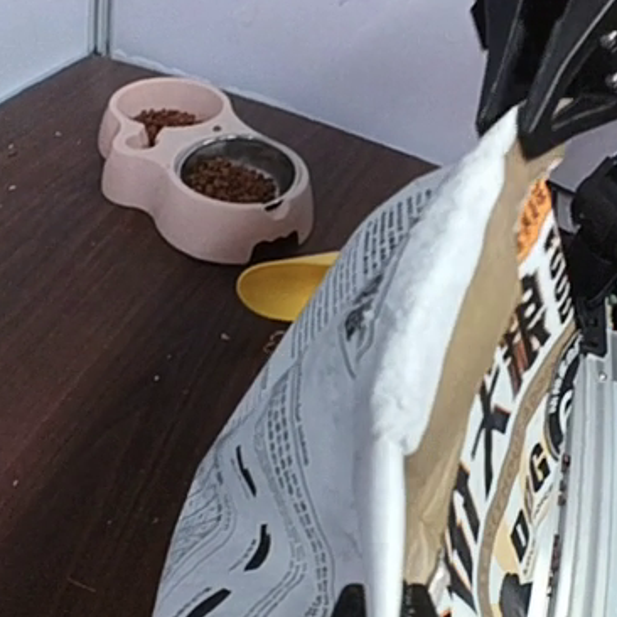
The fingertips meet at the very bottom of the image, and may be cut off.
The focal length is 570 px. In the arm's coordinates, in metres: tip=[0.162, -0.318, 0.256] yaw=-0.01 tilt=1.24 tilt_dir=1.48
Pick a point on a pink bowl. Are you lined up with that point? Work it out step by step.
Pink bowl: pixel (186, 225)
Going straight down, the gripper lands at: (382, 612)
Gap right in the image ≈ -0.129 m
Gap up in the image ≈ 0.367 m
Image right, in the arm's axes = (cos(yaw), sin(yaw)) = (cos(-0.01), sin(-0.01)) = (1.000, -0.010)
Image up, in the arm's axes = (-sin(yaw), cos(yaw)) = (0.010, 1.000)
Move = gap right · image right + gap up · image up = -0.129 · (1.000, -0.010) + 0.367 · (0.010, 1.000) = (-0.125, 0.368) m
Target = tip + move = (0.162, -0.318) + (-0.125, 0.368) = (0.037, 0.050) m
Length of the move = √((-0.125)² + 0.368²) = 0.389 m
Lined up (within 0.02 m)? 0.389 ≥ 0.02, so no
